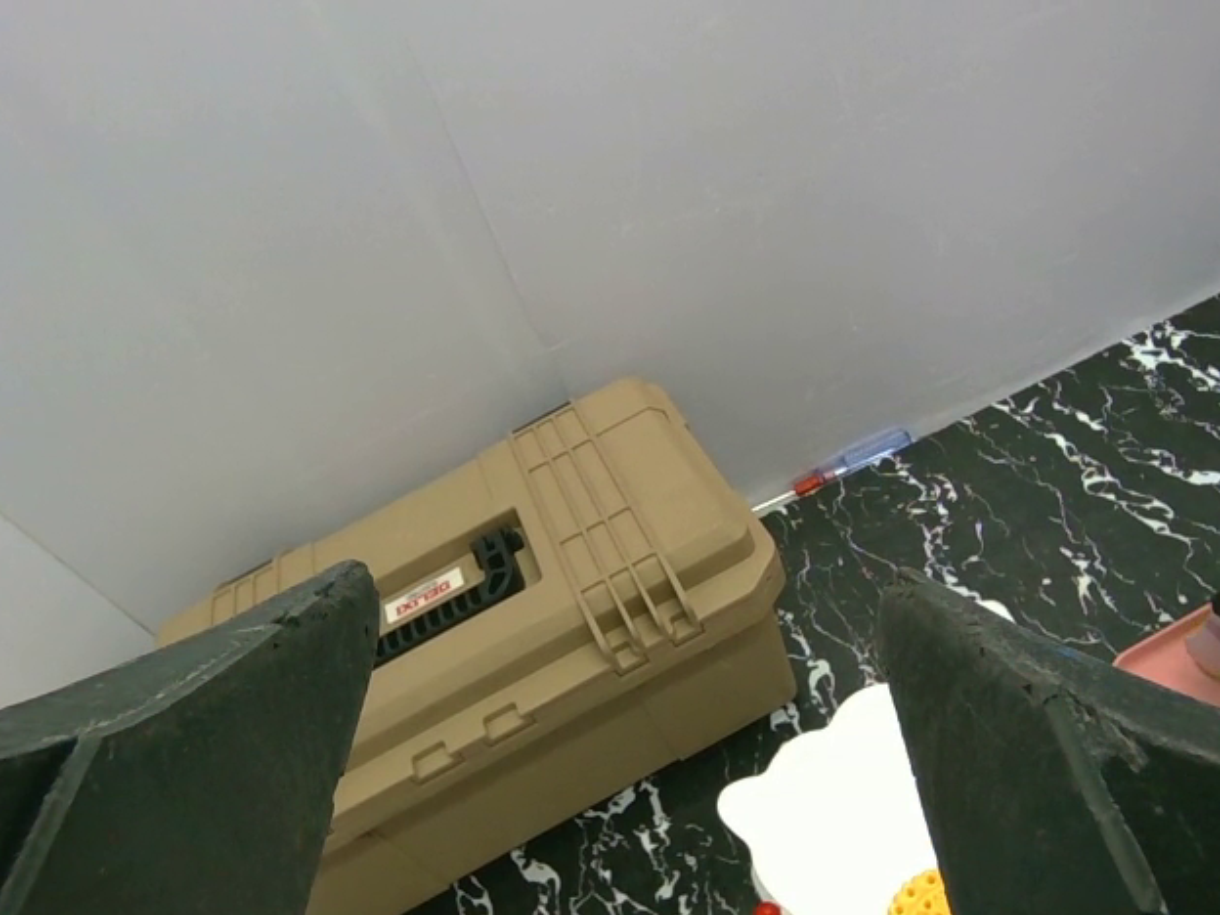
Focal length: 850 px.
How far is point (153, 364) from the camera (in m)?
0.600
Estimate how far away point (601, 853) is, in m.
0.625
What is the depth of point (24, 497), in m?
0.617
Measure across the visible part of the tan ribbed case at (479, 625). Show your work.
Actual size ~ 26.9 cm
Edges: (410, 490), (576, 812)
Apparent size = sqrt((576 - 410)**2 + (812 - 490)**2) = 362 px
